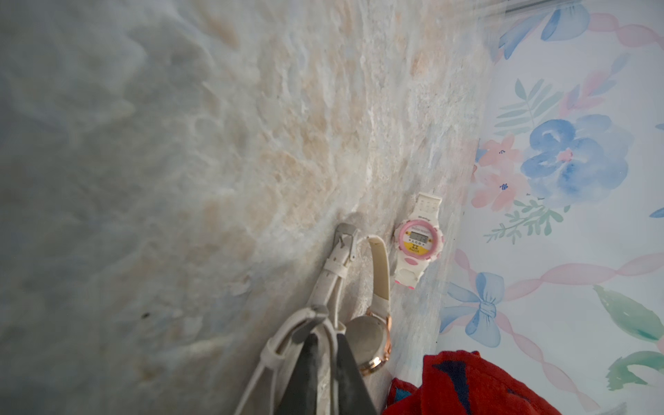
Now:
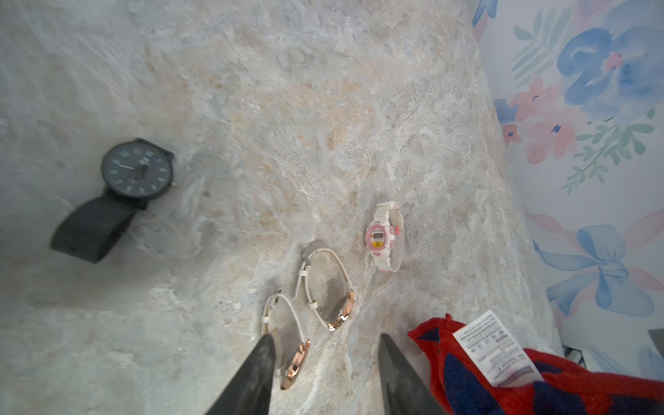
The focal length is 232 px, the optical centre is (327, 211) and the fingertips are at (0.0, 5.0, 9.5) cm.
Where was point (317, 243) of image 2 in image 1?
[357, 218]
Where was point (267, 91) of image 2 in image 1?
out of view
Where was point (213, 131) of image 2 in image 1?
out of view
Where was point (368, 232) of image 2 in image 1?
[405, 226]
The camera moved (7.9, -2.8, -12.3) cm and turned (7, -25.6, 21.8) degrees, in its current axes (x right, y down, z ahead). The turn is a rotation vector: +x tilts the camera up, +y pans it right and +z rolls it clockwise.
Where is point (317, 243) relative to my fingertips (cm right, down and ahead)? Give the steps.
Same point in image 1: (357, 218)
Lens distortion: small
Corrected for the turn = (357, 218) rotated by (-7, 25.6, -21.8) degrees = (482, 214)
Shift in x = 482 − 317 = 165 px
Pixels from centre = 482 − 327 = 155 px
Depth = (focal length × move right − pixels from centre × move ahead) / shift = (232 × 7.9 − 155 × (-12.3)) / 165 = (1832.8 − (-1906.5)) / 165 = 3739.3 / 165 = 22.7 cm
Right of the camera ≈ -0.9 cm
Down from the camera ≈ 2.9 cm
From the fingertips = (right, down, depth) − fingertips = (-0.9, 2.9, 22.7) − (0.0, 5.0, 9.5) = (-0.9, -2.1, 13.2) cm
Is that point where the fingertips would close? no
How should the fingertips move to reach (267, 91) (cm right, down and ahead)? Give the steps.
Same point in image 1: out of view, so can't triangulate
Estimated depth ≈ 22.9 cm
Right of the camera ≈ -5.9 cm
Down from the camera ≈ -11.2 cm
From the fingertips = (right, down, depth) − fingertips = (-5.9, -11.2, 22.9) − (0.0, 5.0, 9.5) = (-5.9, -16.2, 13.4) cm
Is that point where the fingertips would close? no
